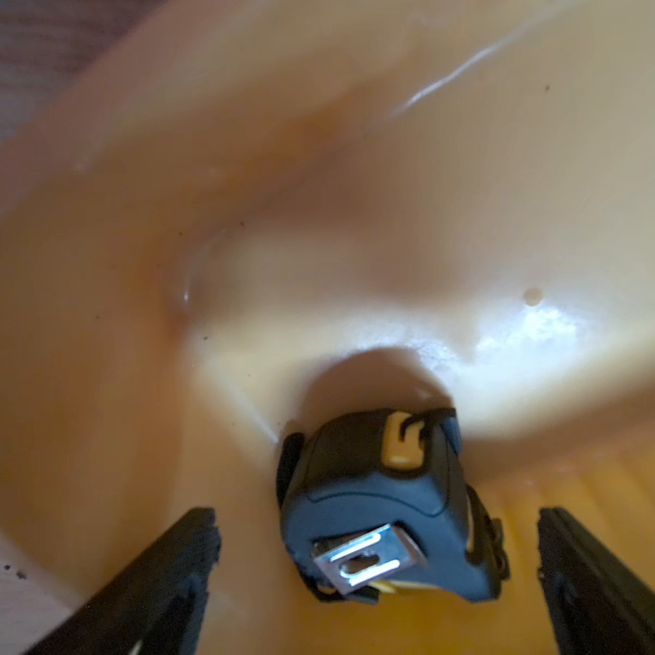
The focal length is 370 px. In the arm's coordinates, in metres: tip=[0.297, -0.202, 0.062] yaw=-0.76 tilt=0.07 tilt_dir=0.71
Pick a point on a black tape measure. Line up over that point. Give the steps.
Black tape measure: pixel (370, 470)
Where the gripper would land: (369, 486)
Offset right in the image ≈ 0.001 m
Offset up in the image ≈ 0.004 m
Image right, in the arm's axes = (cos(yaw), sin(yaw)) = (cos(-0.76), sin(-0.76)) = (0.725, -0.689)
Image up, in the arm's axes = (-sin(yaw), cos(yaw)) = (0.689, 0.725)
Move = offset right × image right + offset up × image up = 0.001 × (0.725, -0.689) + 0.004 × (0.689, 0.725) = (0.003, 0.002) m
New position = tip + move = (0.297, -0.202) + (0.003, 0.002) = (0.300, -0.200) m
Length of the move = √(0.003² + 0.002²) = 0.004 m
Lined up to begin with (within 0.02 m)? 0.004 < 0.02, so yes
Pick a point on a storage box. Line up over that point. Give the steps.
Storage box: pixel (637, 227)
Where the gripper would land: (369, 486)
Offset right in the image ≈ 0.079 m
Offset up in the image ≈ 0.064 m
Image right, in the arm's axes = (cos(yaw), sin(yaw)) = (cos(-0.76), sin(-0.76)) = (0.725, -0.689)
Image up, in the arm's axes = (-sin(yaw), cos(yaw)) = (0.689, 0.725)
Move = offset right × image right + offset up × image up = 0.079 × (0.725, -0.689) + 0.064 × (0.689, 0.725) = (0.101, -0.008) m
New position = tip + move = (0.297, -0.202) + (0.101, -0.008) = (0.398, -0.210) m
Length of the move = √(0.101² + (-0.008)²) = 0.101 m
Lined up to begin with (within 0.02 m)? 0.101 ≥ 0.02, so no
